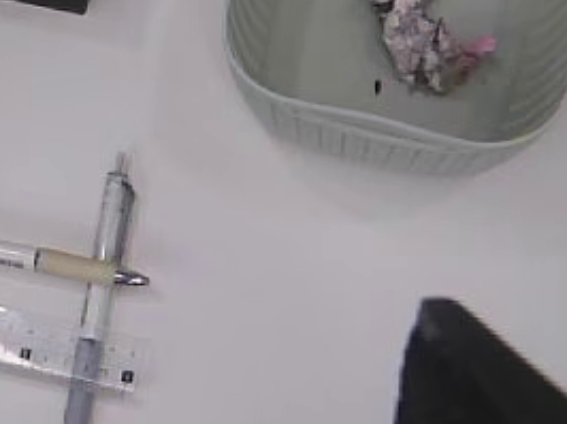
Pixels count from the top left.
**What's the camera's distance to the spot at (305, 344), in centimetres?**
Its depth is about 50.6 cm.

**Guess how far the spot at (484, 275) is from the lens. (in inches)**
Maybe 20.3 in.

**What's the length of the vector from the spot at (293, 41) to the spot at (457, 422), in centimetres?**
~45.7 cm

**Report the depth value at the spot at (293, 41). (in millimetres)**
Depth: 547 mm.

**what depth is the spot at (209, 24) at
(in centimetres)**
The spot at (209, 24) sits about 55.1 cm away.

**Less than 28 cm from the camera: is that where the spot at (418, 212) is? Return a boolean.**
False

